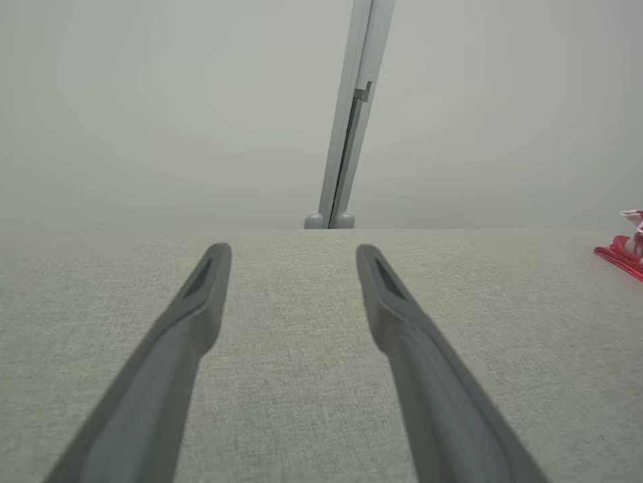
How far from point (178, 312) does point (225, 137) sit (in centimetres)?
53.6

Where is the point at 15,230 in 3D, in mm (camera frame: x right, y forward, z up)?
(-547, 542, 19)

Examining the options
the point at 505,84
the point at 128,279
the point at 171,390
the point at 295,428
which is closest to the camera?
the point at 171,390

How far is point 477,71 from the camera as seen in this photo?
0.61 meters

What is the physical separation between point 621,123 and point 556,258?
1.982 feet

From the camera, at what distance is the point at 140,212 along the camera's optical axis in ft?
1.93

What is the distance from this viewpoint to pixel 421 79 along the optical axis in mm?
593

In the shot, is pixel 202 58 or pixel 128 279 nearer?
pixel 128 279

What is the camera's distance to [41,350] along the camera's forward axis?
0.621 feet

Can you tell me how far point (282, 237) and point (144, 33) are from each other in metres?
0.38

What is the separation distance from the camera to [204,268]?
9.0 cm

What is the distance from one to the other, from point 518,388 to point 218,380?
0.625 feet

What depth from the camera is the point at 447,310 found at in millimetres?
276

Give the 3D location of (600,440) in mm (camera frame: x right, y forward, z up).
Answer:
(163, 196, -117)

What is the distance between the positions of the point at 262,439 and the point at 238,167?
1.637ft

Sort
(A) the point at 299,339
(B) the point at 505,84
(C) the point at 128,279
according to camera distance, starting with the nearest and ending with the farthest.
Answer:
1. (A) the point at 299,339
2. (C) the point at 128,279
3. (B) the point at 505,84

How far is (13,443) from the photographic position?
146 mm

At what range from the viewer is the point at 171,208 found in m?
0.60

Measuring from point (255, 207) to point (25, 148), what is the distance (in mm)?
388

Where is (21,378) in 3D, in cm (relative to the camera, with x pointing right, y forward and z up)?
(-17.0, 17.3, -7.8)

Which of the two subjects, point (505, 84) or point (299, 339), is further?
point (505, 84)

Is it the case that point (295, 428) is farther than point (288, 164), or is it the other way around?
point (288, 164)

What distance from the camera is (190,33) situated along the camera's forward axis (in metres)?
0.46
